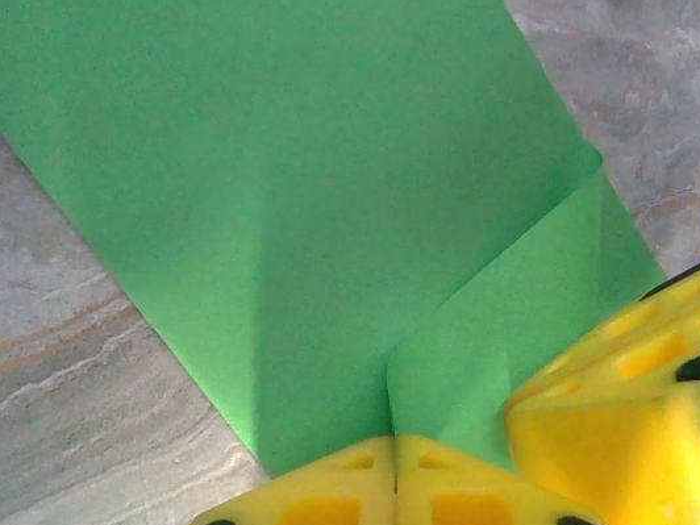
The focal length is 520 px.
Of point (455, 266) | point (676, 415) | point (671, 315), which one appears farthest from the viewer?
point (455, 266)

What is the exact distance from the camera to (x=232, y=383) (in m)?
0.088

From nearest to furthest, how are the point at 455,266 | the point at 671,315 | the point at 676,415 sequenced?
1. the point at 676,415
2. the point at 671,315
3. the point at 455,266

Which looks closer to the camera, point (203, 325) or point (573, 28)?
point (203, 325)

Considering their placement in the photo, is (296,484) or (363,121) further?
(363,121)

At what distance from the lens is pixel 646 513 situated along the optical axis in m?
0.064

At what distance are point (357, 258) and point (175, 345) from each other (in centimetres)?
3.5

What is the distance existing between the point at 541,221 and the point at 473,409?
1.70 inches

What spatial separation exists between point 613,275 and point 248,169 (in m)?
0.083

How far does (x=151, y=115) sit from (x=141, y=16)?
0.056 feet

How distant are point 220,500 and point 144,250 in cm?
4.3

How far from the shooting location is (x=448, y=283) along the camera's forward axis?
4.01 inches

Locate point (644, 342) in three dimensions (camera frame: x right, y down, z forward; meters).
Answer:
(0.045, 0.012, 0.076)

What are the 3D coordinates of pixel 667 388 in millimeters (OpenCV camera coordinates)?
(38, 15, 59)

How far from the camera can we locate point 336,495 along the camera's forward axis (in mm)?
70

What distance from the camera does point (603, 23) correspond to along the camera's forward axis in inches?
4.88

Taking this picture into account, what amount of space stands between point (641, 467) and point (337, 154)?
7.0 centimetres

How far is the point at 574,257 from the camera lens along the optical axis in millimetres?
109

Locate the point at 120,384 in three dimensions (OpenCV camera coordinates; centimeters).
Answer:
(-3.6, 1.9, 8.2)

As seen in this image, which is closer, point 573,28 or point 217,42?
point 217,42

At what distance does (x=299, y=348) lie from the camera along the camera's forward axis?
0.092 meters

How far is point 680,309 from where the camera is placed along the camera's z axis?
3.17 inches

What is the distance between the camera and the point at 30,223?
0.081 meters
